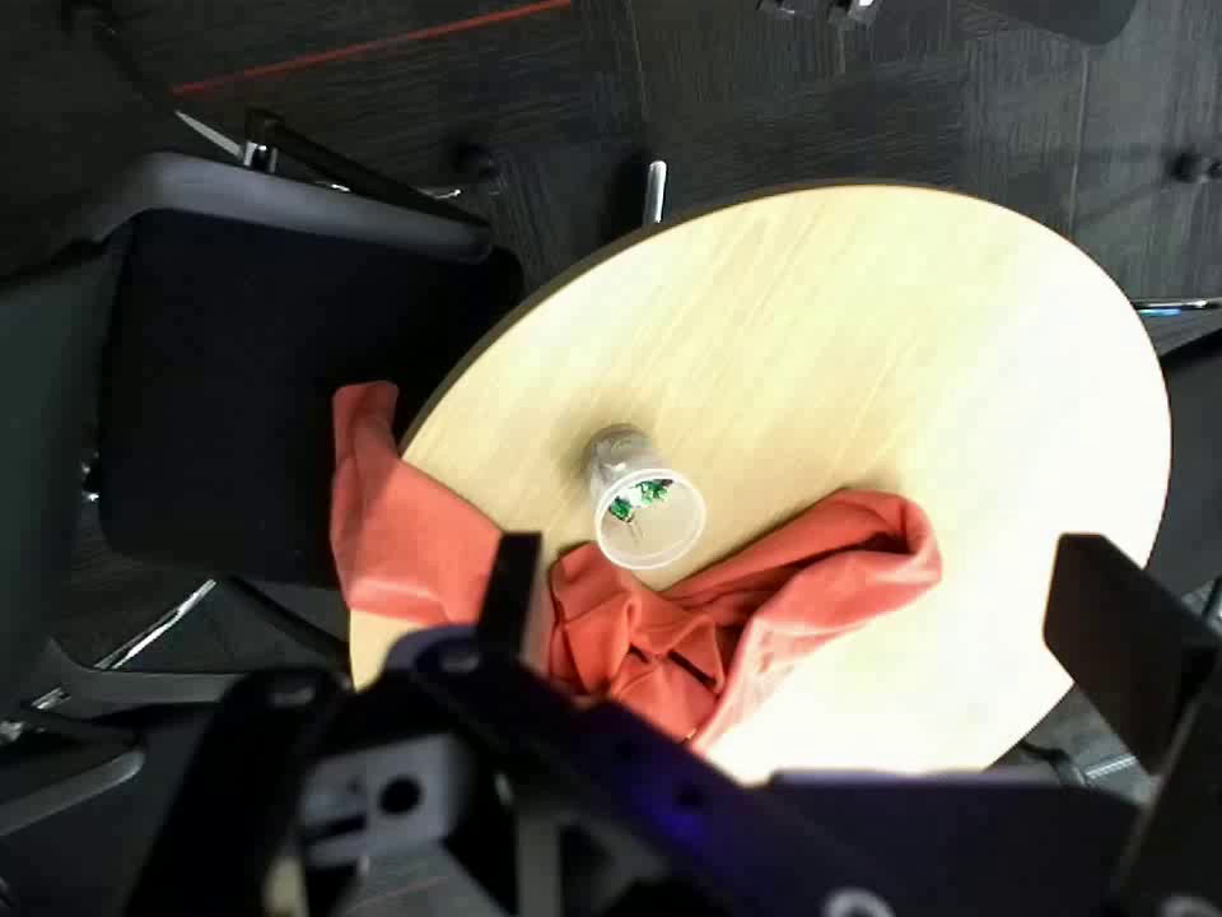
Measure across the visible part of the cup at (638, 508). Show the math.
True span ≈ 12.1 cm
Edges: (586, 453), (681, 554)
Span in pixels = sqrt((681 - 586)^2 + (554 - 453)^2) = 139 px
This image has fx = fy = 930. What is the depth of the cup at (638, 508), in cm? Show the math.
Distance from the camera = focal length * true span / span in pixels = 930 * 12.1 / 139 = 81.0 cm
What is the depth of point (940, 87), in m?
1.523
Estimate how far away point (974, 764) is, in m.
1.268
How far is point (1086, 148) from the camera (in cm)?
163.8
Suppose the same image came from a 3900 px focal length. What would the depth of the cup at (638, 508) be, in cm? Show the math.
Distance from the camera = focal length * true span / span in pixels = 3900 * 12.1 / 139 = 339.5 cm
